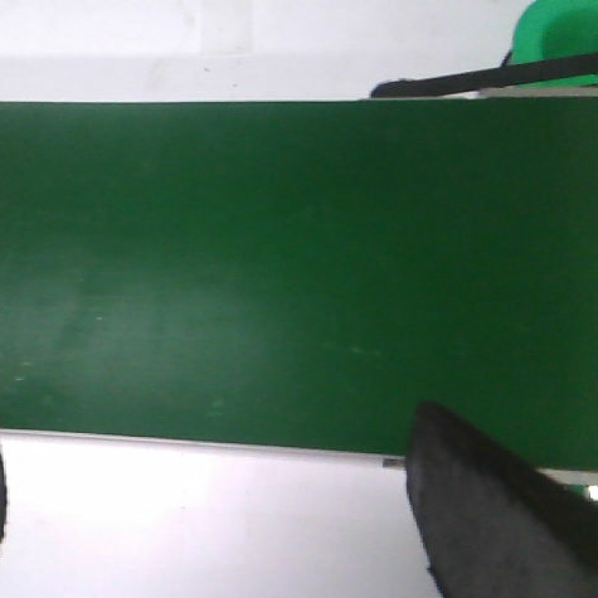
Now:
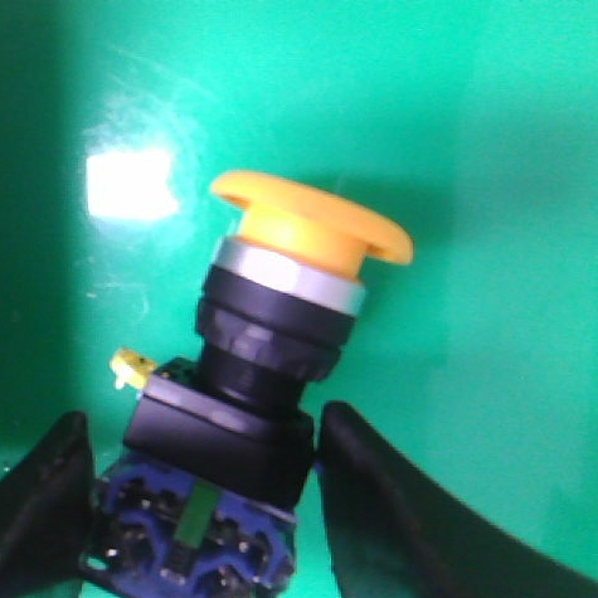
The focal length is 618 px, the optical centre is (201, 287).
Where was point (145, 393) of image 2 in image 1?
out of view
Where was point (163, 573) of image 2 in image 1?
out of view
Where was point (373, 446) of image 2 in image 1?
on the gripper
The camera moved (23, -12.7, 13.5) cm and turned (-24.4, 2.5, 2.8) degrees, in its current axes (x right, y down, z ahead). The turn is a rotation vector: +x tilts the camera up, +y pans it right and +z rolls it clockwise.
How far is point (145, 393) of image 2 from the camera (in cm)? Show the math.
In image 1: out of view, so can't triangulate
Estimated depth ≈ 10.2 cm
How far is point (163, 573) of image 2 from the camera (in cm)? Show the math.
In image 1: out of view, so can't triangulate
Estimated depth ≈ 9.7 cm
